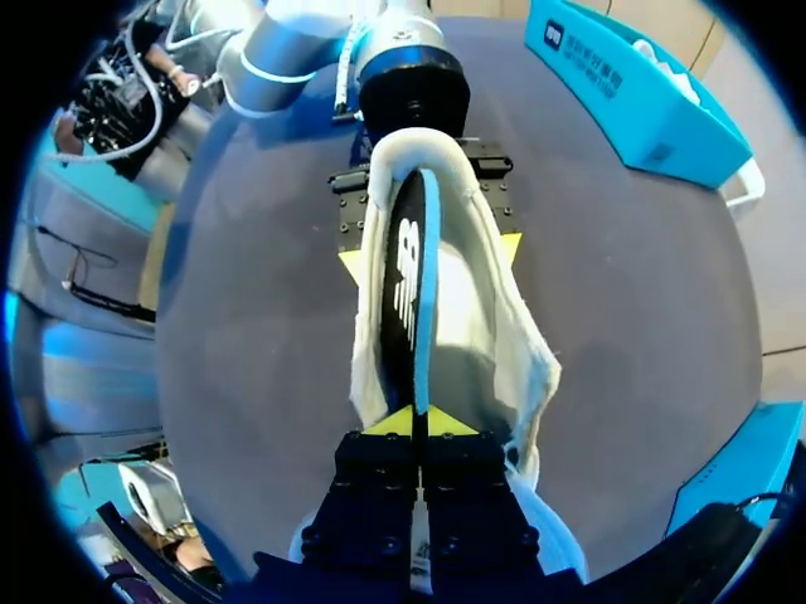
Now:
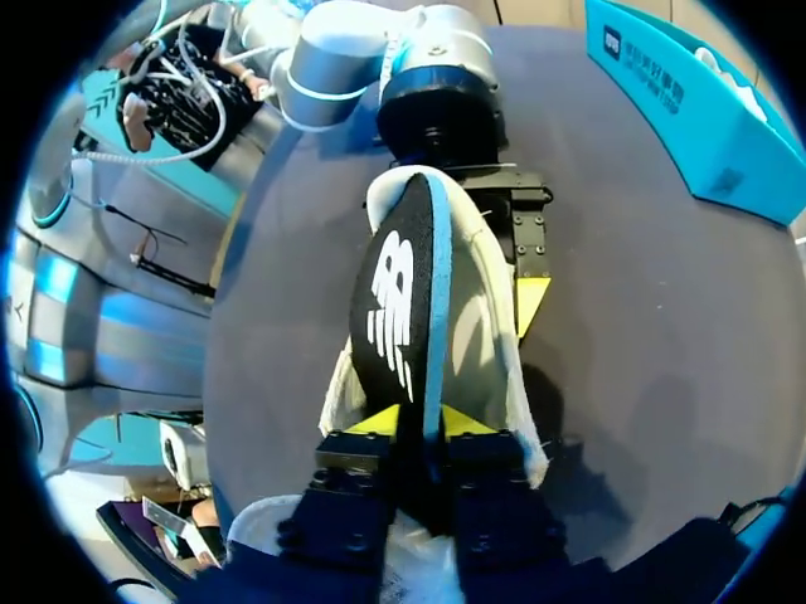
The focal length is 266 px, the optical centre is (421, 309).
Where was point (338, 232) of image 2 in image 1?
[288, 217]
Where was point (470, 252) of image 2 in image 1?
[468, 209]
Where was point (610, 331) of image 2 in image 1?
[572, 284]
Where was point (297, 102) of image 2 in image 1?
[247, 87]
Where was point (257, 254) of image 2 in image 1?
[198, 254]
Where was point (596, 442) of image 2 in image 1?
[580, 384]
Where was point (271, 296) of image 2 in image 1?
[219, 295]
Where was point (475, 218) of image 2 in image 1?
[472, 176]
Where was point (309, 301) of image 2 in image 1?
[264, 293]
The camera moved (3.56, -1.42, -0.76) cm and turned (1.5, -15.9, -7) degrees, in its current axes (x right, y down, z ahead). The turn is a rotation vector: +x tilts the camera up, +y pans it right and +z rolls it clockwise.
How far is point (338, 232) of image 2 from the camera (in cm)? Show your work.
In image 1: (288, 217)
Lens distortion: too large to triangulate
Depth ≈ 26.3 cm
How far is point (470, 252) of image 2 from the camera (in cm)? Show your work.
In image 1: (468, 209)
Lens distortion: small
Without the rotation = (468, 209) rotated by (-1.5, 15.9, 7) degrees = (562, 219)
Shift in x = 562 - 470 = 92 px
Pixels from centre = 562 - 421 = 141 px
Depth = (focal length · move right - pixels from centre · move ahead) / shift = (266 · 3.56 - 141 · (-0.76)) / 92 = (946.96 - (-107.16)) / 92 = 1054.12 / 92 = 11.5 cm
